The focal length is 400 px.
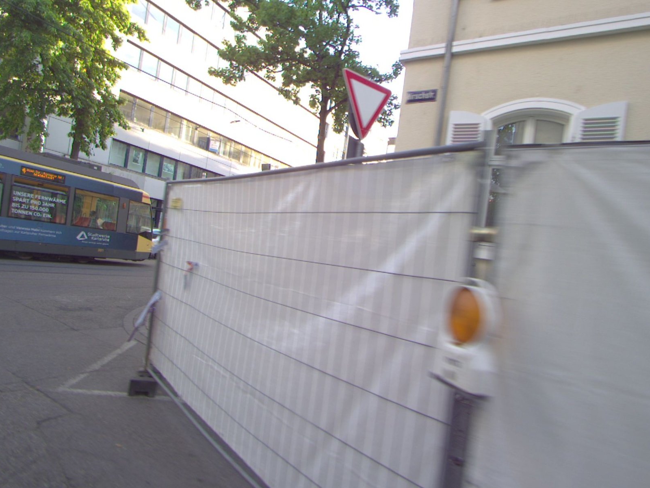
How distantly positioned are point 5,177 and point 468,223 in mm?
14992

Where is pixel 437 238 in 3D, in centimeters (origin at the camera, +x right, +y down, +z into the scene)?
(44, -2, 154)

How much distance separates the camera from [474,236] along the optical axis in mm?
1386

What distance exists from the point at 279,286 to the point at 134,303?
756 centimetres

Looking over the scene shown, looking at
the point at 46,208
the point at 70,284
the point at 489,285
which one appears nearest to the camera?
the point at 489,285

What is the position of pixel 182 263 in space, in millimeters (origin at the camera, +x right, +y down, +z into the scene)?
(-1294, 177, 3700)

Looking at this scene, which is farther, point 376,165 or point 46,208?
point 46,208

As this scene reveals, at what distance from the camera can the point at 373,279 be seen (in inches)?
75.4

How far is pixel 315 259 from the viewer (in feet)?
7.30

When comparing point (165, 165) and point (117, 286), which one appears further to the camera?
point (165, 165)

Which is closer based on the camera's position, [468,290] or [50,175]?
[468,290]

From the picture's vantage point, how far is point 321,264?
219 cm

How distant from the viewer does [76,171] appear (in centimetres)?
1425

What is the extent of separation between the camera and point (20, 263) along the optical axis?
1291 cm

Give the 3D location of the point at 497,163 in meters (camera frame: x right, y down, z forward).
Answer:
(0.64, -0.28, 1.46)

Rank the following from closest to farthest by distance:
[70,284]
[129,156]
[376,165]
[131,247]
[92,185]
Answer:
[376,165], [70,284], [92,185], [131,247], [129,156]

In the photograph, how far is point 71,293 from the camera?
8.95 meters

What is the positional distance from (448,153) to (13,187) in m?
14.9

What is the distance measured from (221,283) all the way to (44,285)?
846cm

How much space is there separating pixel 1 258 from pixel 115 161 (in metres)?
15.1

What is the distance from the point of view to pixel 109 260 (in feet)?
50.0

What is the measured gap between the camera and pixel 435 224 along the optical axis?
62.4 inches

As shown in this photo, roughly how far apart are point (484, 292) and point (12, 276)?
1202 cm
